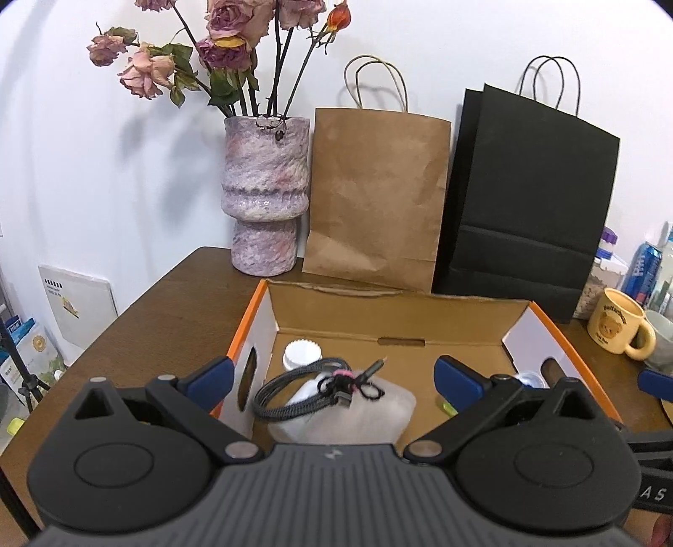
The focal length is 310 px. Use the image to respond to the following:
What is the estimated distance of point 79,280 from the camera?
2.301ft

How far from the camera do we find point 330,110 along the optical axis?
16.60 inches

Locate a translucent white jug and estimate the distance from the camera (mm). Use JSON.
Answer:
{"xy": [358, 410], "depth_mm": 221}

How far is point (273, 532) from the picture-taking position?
37 millimetres

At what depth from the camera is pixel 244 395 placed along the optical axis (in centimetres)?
23.2

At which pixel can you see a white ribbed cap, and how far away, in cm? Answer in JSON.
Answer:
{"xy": [301, 354], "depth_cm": 31.0}

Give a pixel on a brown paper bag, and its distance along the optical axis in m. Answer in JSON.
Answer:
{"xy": [374, 198], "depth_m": 0.447}

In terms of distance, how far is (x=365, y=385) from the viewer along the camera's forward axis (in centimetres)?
22.6

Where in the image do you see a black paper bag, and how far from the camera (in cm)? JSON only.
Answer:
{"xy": [526, 202], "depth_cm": 37.1}

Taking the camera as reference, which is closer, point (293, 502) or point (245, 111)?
point (293, 502)

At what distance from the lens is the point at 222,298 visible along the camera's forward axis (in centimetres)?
41.9

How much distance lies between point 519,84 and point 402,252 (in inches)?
14.19

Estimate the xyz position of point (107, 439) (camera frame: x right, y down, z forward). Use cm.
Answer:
(-5.2, 3.6, 5.1)

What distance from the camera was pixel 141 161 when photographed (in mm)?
533

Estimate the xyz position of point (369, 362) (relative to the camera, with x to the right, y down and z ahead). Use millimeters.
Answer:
(38, 89, 333)

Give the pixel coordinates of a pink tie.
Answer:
[345, 373]

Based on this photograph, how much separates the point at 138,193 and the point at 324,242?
438mm

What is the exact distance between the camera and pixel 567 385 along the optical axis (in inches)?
3.11

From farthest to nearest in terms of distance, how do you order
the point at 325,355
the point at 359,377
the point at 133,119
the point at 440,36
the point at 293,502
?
the point at 133,119, the point at 440,36, the point at 325,355, the point at 359,377, the point at 293,502

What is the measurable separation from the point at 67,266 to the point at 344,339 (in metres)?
0.906

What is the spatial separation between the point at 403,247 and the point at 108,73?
72.6 centimetres

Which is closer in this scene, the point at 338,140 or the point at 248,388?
the point at 248,388
